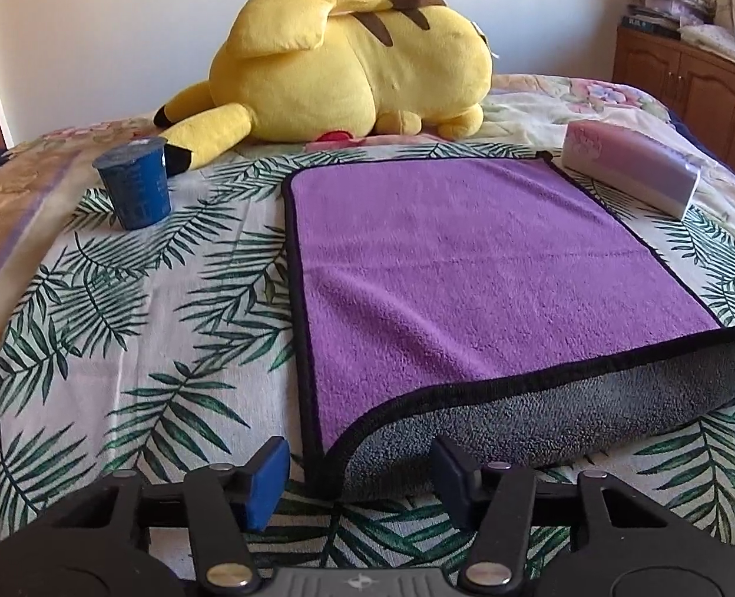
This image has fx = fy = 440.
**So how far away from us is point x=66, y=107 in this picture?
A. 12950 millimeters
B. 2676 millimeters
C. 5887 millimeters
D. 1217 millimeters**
D.

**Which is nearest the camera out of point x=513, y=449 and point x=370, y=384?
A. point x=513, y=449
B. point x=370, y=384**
A.

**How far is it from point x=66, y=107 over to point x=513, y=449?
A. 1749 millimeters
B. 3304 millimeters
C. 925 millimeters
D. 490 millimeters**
A.

